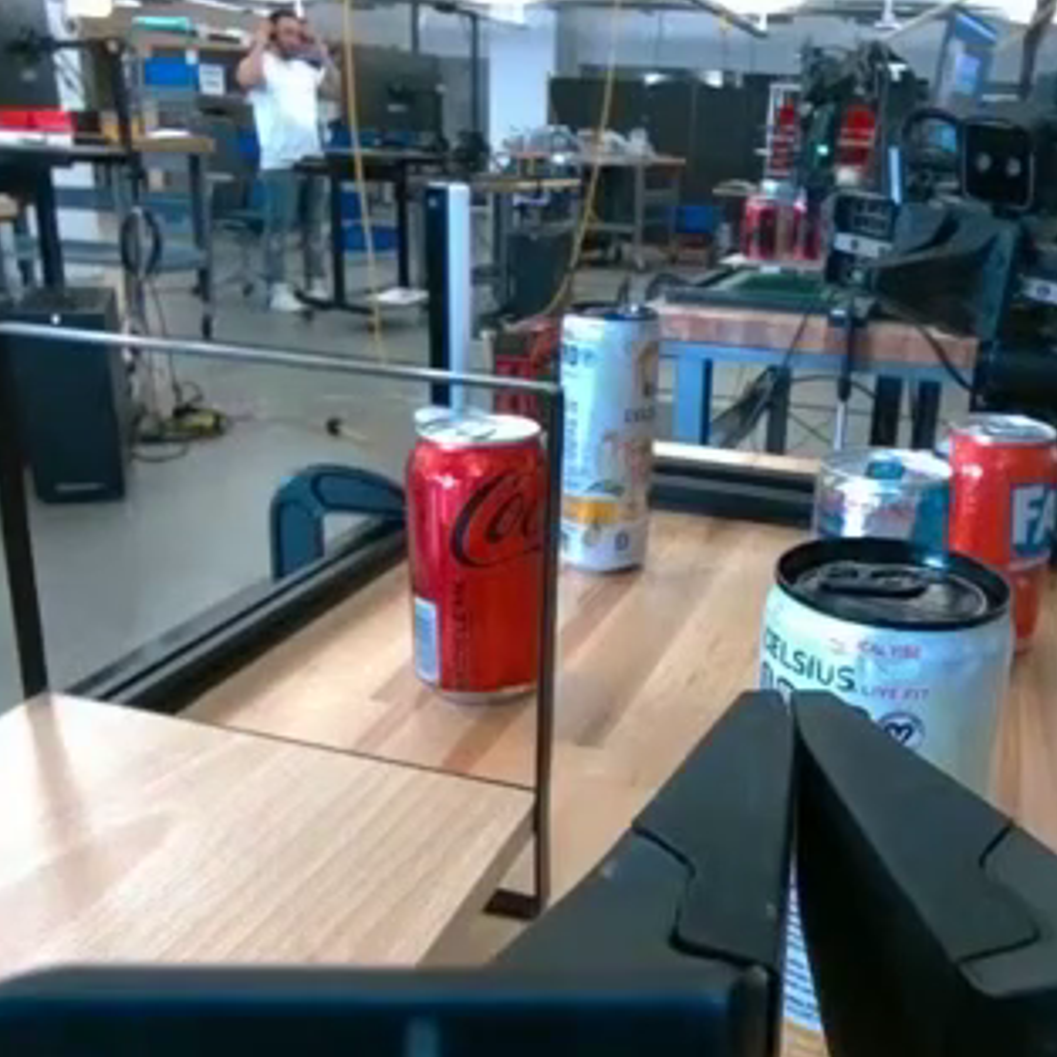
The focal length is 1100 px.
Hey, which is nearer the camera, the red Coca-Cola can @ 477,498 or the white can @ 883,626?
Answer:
The white can.
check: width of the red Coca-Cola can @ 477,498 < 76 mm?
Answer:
Yes.
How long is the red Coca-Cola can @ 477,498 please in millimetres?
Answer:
129 mm.
